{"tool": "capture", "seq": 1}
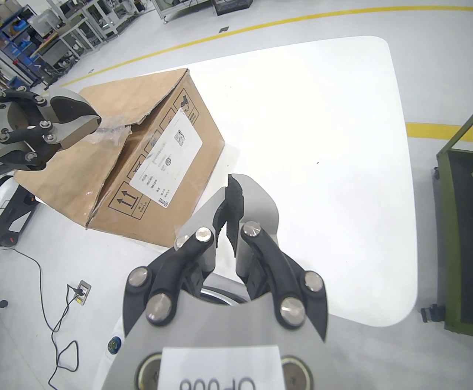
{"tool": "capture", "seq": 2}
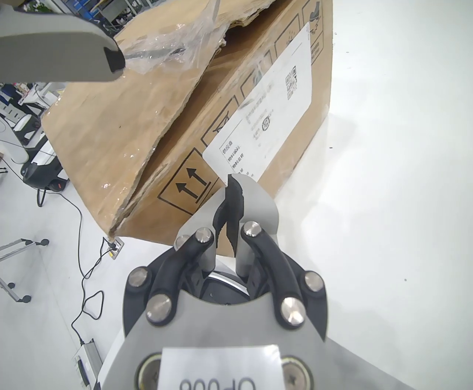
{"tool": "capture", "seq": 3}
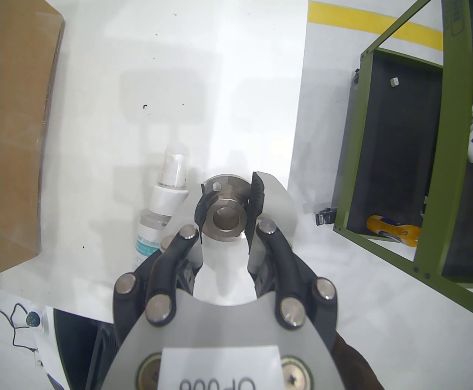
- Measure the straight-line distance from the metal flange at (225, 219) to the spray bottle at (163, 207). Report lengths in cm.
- Roughly 5.6 centimeters.
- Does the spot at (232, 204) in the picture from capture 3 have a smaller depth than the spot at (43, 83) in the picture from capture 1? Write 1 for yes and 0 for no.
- 1
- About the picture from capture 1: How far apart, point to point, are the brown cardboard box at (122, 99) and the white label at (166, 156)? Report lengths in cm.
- Roughly 12.5 centimeters.
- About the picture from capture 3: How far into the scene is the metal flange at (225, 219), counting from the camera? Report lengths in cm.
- Roughly 11.8 centimeters.
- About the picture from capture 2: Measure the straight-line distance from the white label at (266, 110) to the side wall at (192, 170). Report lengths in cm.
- Roughly 7.2 centimeters.
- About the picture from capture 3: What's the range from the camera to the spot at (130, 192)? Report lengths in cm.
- Roughly 15.6 centimeters.
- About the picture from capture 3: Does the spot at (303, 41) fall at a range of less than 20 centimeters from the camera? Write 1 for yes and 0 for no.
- 1
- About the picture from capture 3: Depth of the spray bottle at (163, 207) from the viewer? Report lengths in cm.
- Roughly 14.2 centimeters.
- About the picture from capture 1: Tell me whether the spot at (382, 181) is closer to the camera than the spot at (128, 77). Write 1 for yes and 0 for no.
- 1
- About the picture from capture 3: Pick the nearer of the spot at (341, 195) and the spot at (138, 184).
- The spot at (138, 184).
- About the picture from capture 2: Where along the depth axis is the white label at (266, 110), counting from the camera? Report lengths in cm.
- Roughly 12.8 centimeters.
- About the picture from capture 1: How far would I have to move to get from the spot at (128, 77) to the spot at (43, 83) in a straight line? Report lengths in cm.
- Roughly 351.1 centimeters.
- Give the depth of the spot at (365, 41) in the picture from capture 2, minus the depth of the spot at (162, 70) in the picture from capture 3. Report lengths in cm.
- 11.6 centimeters.
